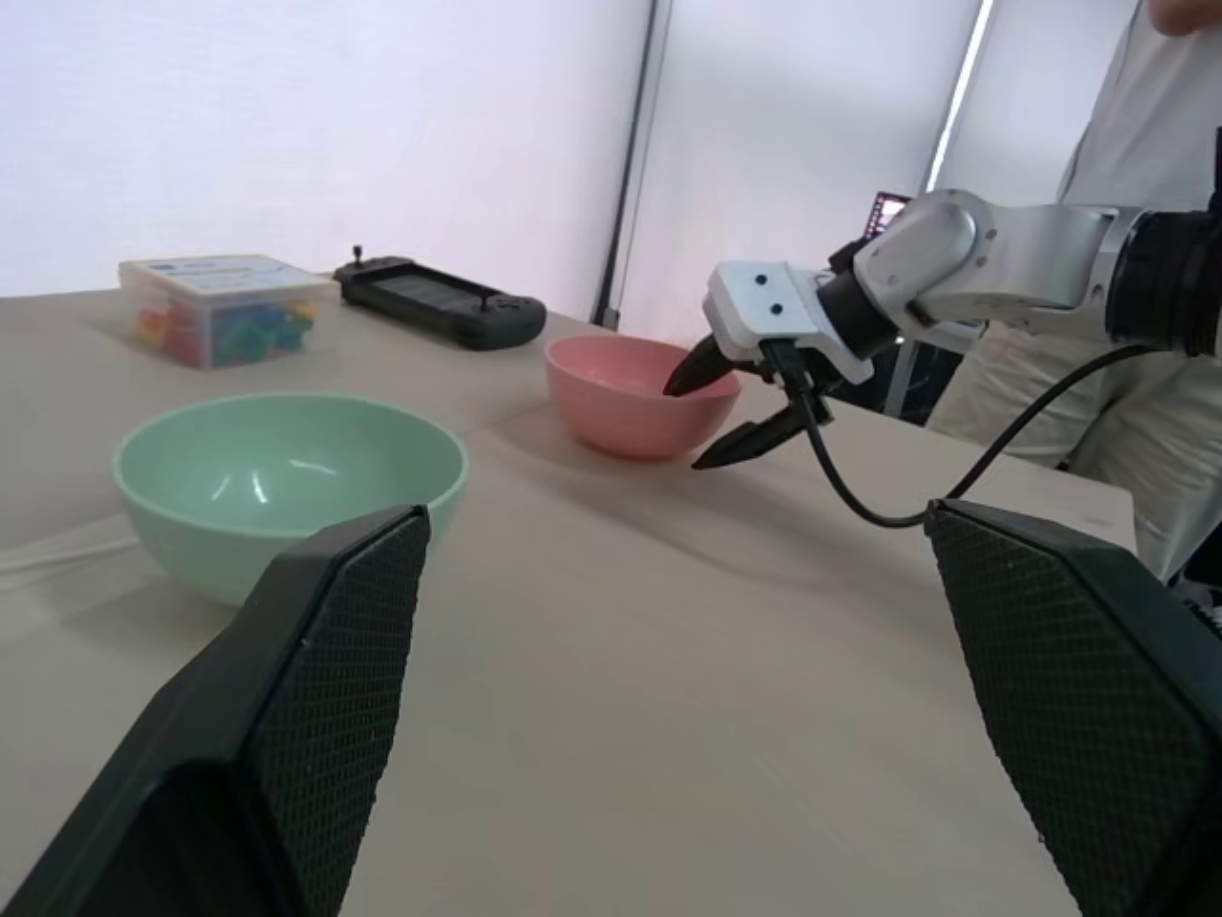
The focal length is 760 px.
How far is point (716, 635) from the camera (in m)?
0.326
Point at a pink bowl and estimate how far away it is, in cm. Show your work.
Position in the image: (613, 425)
Edge pixels: (548, 384), (727, 414)
Size in pixels = √((727 − 548)² + (414 − 384)²) = 181 px
Actual size ≈ 11.5 cm
Depth = focal length × actual size ÷ size in pixels = 760 × 11.5 ÷ 181 = 48.3 cm
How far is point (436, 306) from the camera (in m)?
0.690
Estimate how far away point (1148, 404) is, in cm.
97.5
